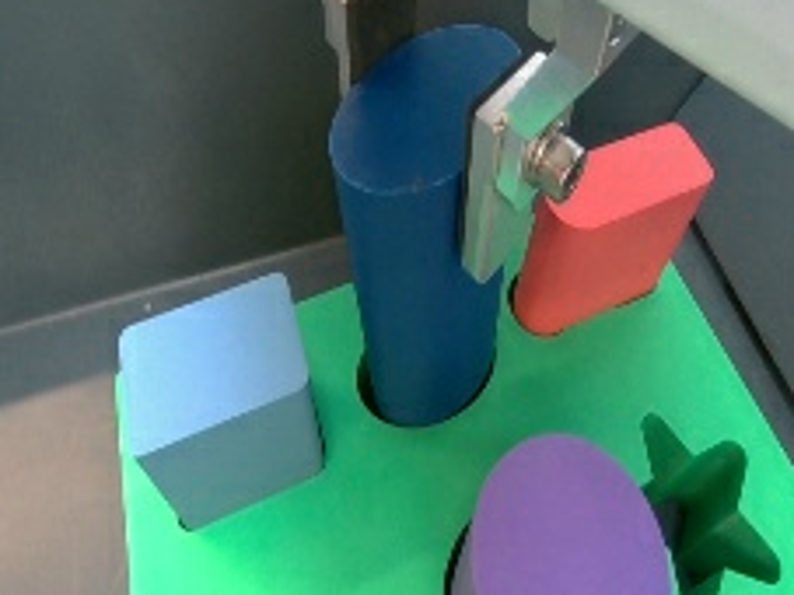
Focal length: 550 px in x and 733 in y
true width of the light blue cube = 4.8 centimetres
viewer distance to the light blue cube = 14.8 centimetres
